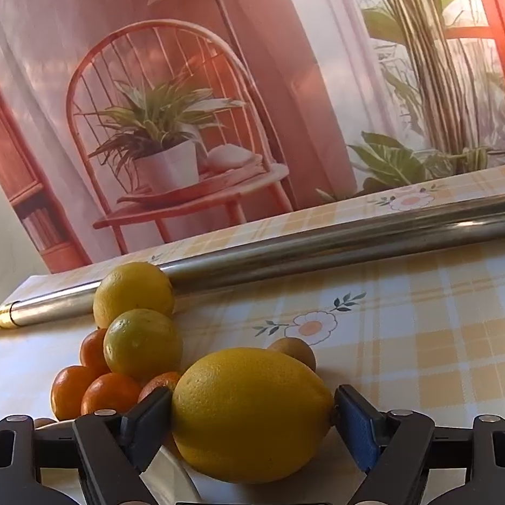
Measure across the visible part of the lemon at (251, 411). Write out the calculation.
Physical size ≈ 4.5 cm
Endpoints: (240, 347), (265, 483)
Apparent size = √((265 − 240)² + (483 − 347)²) = 138 px
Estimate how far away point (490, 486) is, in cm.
5.8
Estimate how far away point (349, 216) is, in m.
0.330
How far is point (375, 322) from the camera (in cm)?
21.2
